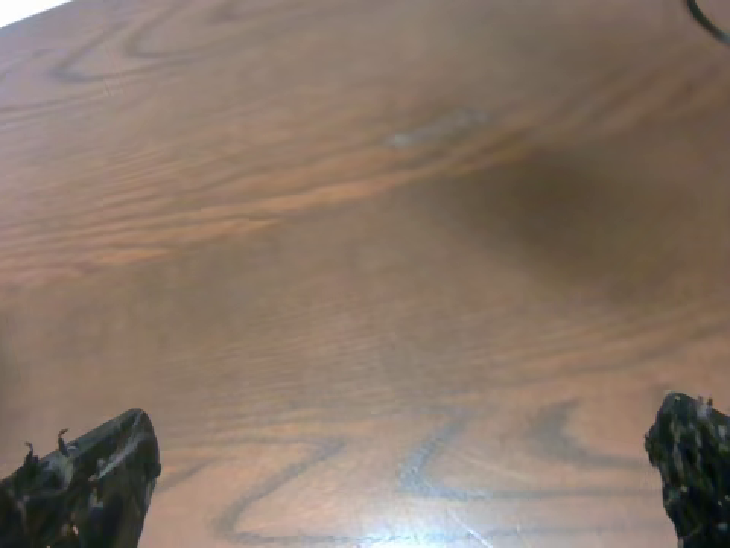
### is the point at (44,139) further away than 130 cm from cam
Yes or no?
no

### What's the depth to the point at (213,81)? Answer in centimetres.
about 48.1 cm

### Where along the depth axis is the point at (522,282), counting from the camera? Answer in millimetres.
about 343 mm

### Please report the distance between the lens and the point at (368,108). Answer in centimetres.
about 42.1 cm

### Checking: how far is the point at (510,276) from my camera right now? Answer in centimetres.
about 34.7 cm

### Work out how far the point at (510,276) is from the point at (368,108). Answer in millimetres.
about 189 mm

